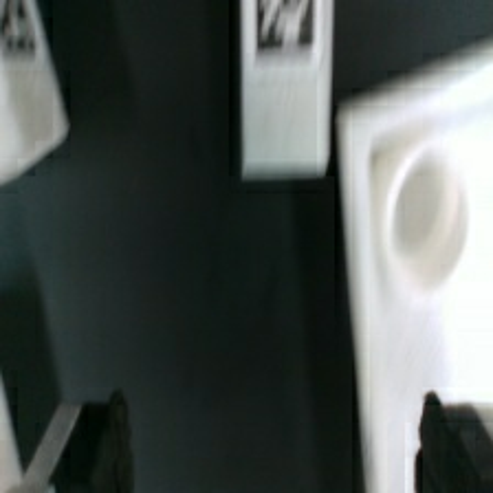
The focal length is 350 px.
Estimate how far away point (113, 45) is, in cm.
15.6
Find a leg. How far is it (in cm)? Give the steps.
Position in the image: (287, 89)
Edges: (240, 90), (331, 90)
Apparent size = 331 - 240 = 91 px
True size ≈ 3.2 cm
Depth = focal length * true size / apparent size = 350 * 3.2 / 91 = 12.3 cm
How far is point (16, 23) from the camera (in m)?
0.142
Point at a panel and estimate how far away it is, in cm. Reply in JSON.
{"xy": [419, 331], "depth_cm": 15.9}
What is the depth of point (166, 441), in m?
0.183
